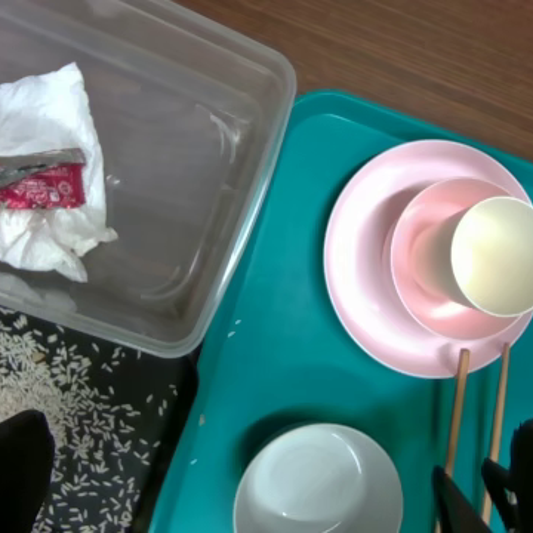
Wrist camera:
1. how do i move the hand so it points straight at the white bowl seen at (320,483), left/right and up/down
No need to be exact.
The offset is 0.03 metres right and 0.24 metres down.
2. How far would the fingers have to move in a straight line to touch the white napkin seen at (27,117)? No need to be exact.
roughly 0.31 metres
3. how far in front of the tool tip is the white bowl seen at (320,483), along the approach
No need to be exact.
Looks like 0.19 metres.
